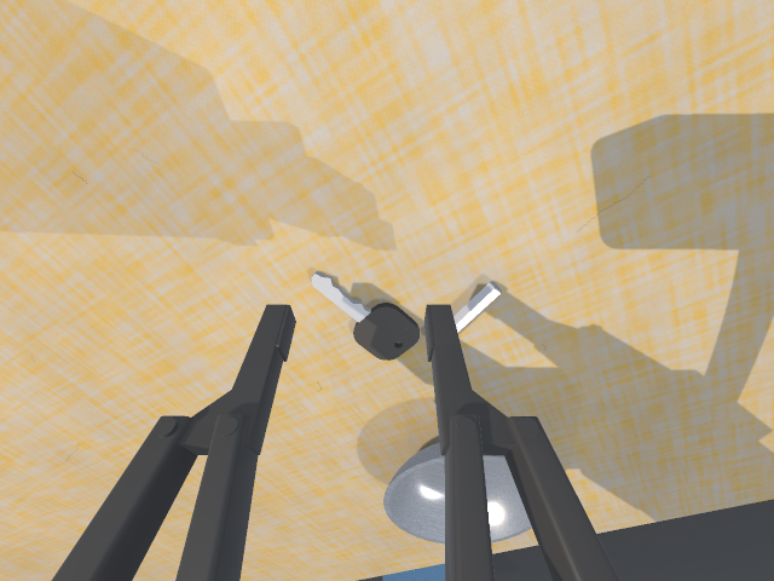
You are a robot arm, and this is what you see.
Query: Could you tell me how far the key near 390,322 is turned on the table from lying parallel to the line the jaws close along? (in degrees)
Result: 44 degrees
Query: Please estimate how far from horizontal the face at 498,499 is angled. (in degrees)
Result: 43 degrees
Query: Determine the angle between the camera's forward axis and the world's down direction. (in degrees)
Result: 30 degrees
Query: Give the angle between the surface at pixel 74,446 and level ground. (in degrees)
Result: 0 degrees
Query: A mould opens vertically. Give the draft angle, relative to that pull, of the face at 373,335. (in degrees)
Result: 90 degrees
